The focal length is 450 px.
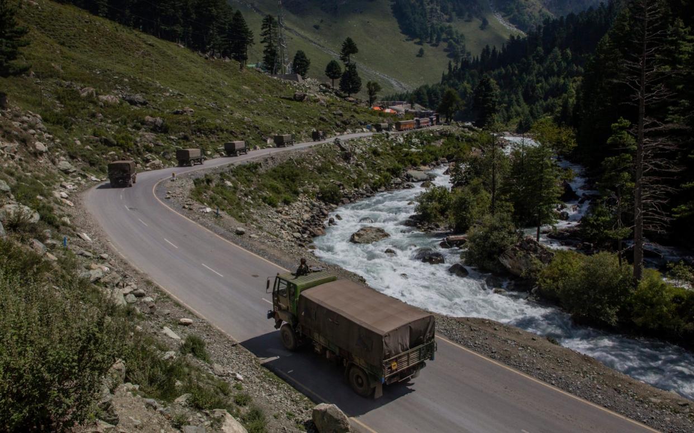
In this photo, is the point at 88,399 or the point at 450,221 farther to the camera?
the point at 450,221

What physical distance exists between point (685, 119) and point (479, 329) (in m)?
26.5

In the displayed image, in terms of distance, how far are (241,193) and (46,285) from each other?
32603 mm

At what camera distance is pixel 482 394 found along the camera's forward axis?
631 inches

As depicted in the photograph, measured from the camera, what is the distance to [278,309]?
1852 centimetres

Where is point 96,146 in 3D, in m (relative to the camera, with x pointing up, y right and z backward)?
(7.62, -27.19, -48.88)

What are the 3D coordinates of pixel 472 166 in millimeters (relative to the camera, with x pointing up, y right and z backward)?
(6595, 16544, -59281)

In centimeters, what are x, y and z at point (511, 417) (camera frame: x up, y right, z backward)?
(-666, 544, -1490)

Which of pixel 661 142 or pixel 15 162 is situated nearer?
pixel 661 142

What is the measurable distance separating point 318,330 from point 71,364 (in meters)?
9.11

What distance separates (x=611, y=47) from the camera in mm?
62531

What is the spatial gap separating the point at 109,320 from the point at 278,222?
31521mm

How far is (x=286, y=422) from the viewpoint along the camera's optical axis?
13.8 meters

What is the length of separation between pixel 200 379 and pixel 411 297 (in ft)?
57.2

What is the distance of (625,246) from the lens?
36250 mm

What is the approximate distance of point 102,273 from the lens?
20250 mm

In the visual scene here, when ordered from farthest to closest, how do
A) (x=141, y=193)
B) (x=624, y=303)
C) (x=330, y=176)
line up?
(x=330, y=176), (x=141, y=193), (x=624, y=303)

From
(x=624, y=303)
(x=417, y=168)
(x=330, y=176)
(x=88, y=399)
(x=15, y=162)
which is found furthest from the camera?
(x=417, y=168)

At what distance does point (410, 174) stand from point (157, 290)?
5352 centimetres

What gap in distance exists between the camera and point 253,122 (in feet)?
239

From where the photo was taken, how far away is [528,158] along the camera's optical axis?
4366cm

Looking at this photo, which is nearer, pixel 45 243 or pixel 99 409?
pixel 99 409

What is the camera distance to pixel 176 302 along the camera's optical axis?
21.5 meters
